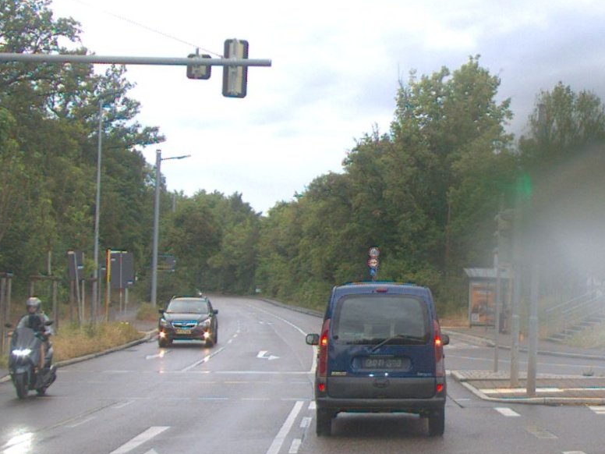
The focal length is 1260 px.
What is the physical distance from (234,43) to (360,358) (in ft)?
35.0

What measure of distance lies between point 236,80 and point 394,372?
34.1ft

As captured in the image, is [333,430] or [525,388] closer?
[333,430]

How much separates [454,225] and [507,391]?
52.5 meters

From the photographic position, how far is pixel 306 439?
48.5ft

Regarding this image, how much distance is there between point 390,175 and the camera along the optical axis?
75.3m

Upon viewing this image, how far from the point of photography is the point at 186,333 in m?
42.6

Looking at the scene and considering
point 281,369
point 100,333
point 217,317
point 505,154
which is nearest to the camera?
point 281,369

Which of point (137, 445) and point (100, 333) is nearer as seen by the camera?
point (137, 445)

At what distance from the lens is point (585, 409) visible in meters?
18.7

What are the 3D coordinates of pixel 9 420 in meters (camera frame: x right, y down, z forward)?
(-3.90, 2.49, 17.48)

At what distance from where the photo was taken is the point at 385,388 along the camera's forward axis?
14.5 metres

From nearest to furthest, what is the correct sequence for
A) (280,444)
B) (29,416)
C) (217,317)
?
(280,444) → (29,416) → (217,317)

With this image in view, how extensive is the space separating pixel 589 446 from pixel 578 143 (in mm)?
66794

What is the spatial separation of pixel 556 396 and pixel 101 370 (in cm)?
1233

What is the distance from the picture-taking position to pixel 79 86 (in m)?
71.9

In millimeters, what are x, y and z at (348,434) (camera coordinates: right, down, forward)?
(554, 2404, 15274)

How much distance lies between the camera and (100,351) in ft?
117

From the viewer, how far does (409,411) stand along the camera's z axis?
14.9 metres

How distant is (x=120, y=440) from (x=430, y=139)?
6556 cm

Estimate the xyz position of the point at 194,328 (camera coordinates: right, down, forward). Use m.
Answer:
(-3.53, 3.23, 42.42)

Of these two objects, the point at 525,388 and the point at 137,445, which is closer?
the point at 137,445

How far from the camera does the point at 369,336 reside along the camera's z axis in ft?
48.3
